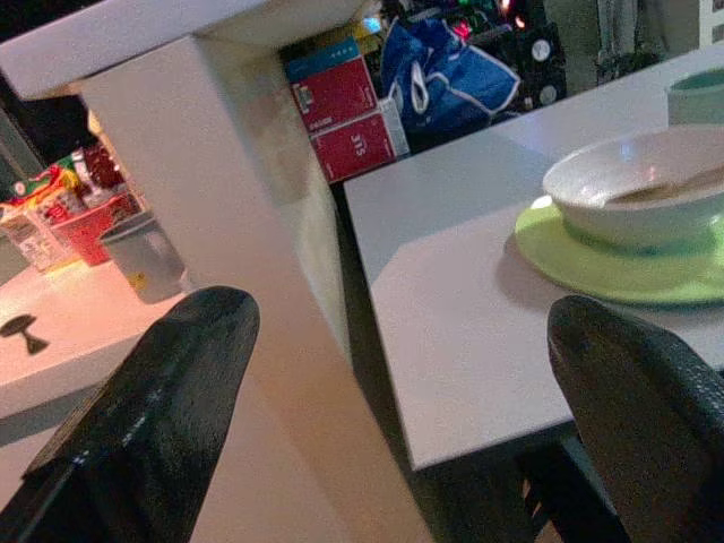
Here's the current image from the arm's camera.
<question>What distance is the spot at pixel <531, 422> from the camera at?
(1) 14 centimetres
(2) 27 centimetres</question>
<answer>(2)</answer>
<question>What distance is the spot at pixel <678, 244> from the camera at?
(1) 34 centimetres
(2) 23 centimetres
(3) 15 centimetres
(4) 52 centimetres</question>
<answer>(1)</answer>
<question>What distance is the grey cup at pixel <141, 255> from the camera at?
(1) 28 centimetres
(2) 43 centimetres</question>
<answer>(2)</answer>
<question>What distance is the spot at pixel <209, 54> from the camera at?
(1) 21 centimetres
(2) 34 centimetres</question>
<answer>(2)</answer>
<question>What distance is the spot at pixel <438, 41> from the camera at?
(1) 144 centimetres
(2) 38 centimetres
(3) 60 centimetres
(4) 93 centimetres</question>
<answer>(4)</answer>
